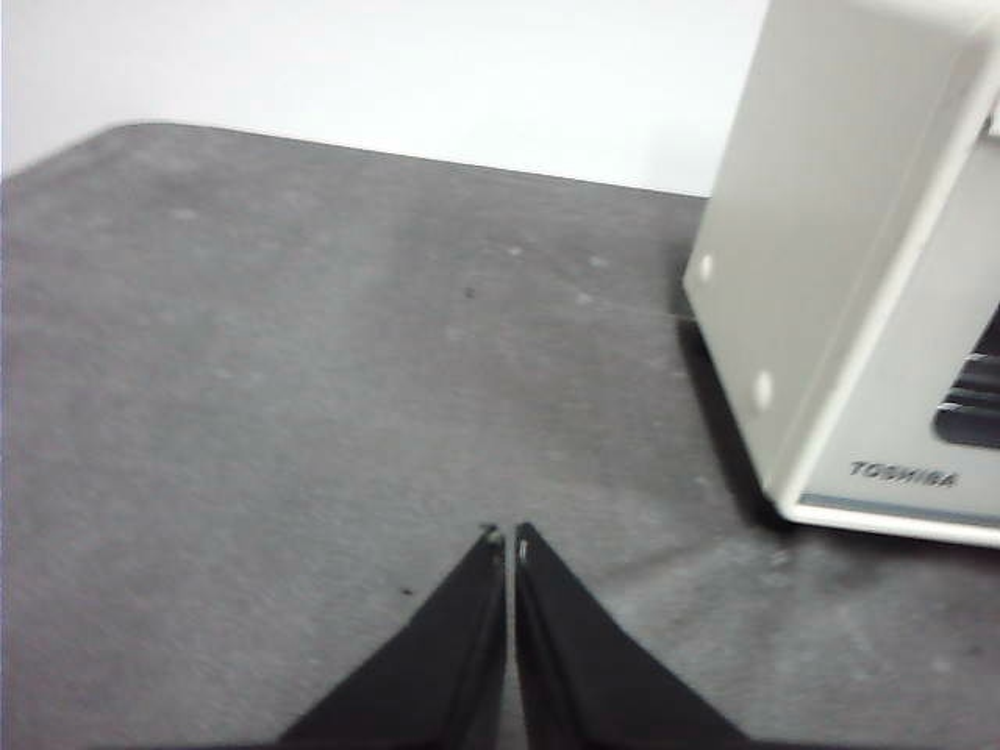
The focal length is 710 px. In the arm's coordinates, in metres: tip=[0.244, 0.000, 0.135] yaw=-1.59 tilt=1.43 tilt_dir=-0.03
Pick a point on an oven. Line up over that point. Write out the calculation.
Oven: at (860, 266)
Where the gripper would land: below the picture
Gap right in the picture ≈ 0.112 m
Gap up in the picture ≈ 0.129 m
Picture right, in the arm's axes = (cos(yaw), sin(yaw)) = (cos(-1.59), sin(-1.59)) = (-0.019, -1.000)
Picture up, in the arm's axes = (-sin(yaw), cos(yaw)) = (1.000, -0.019)
Move = gap right × picture right + gap up × picture up = 0.112 × (-0.019, -1.000) + 0.129 × (1.000, -0.019) = (0.127, -0.114) m
Goal = tip + move = (0.244, 0.000) + (0.127, -0.114) = (0.371, -0.114) m
Length of the move = √(0.127² + (-0.114)²) = 0.171 m
Lined up before moving (within 0.02 m)? 0.171 ≥ 0.02, so no
